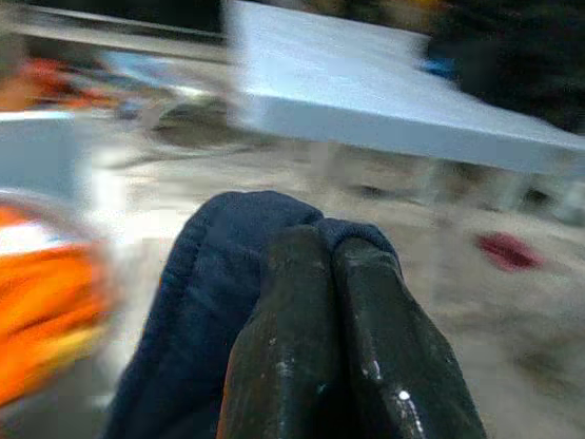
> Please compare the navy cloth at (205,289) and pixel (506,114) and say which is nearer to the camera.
the navy cloth at (205,289)
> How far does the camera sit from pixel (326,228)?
approx. 9.3 centimeters
